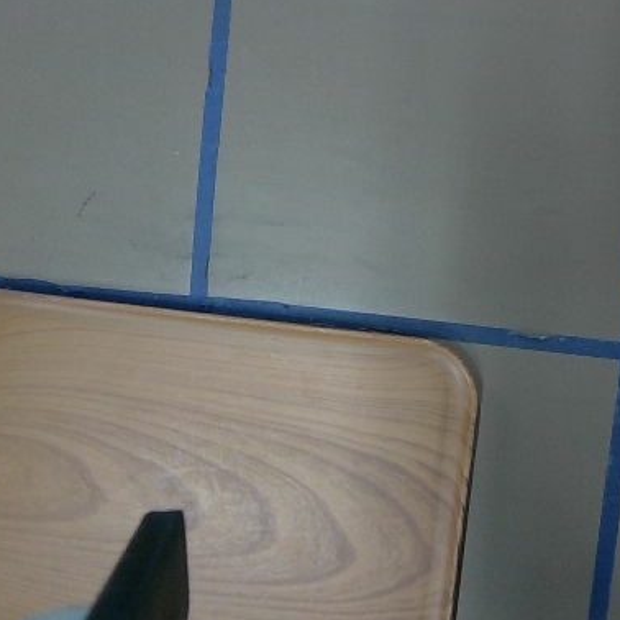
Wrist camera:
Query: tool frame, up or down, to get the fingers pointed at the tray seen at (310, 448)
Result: Down.
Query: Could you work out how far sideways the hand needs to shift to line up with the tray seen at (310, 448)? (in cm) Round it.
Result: Left by 4 centimetres.
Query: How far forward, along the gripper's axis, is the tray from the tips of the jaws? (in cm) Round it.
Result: 27 centimetres.
